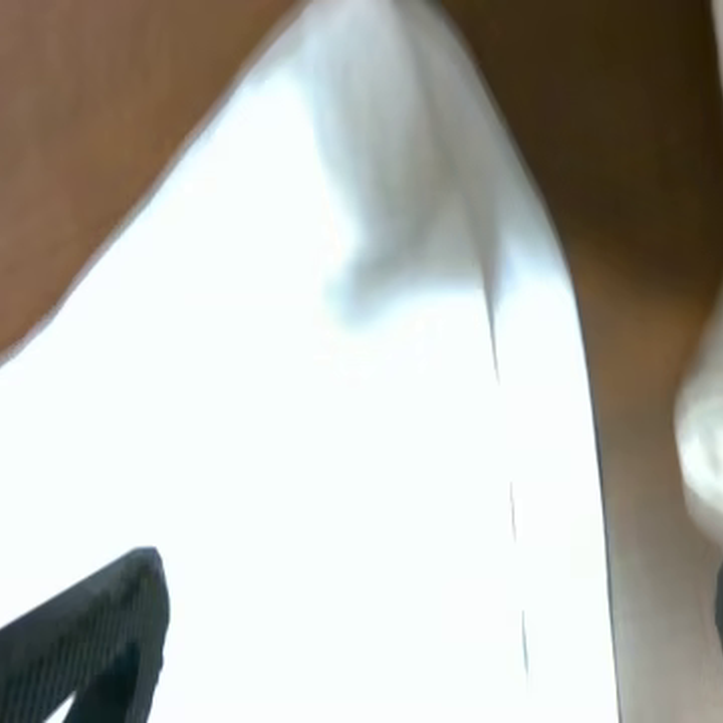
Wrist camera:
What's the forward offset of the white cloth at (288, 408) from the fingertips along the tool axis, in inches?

approximately 3.1 inches

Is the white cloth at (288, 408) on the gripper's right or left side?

left

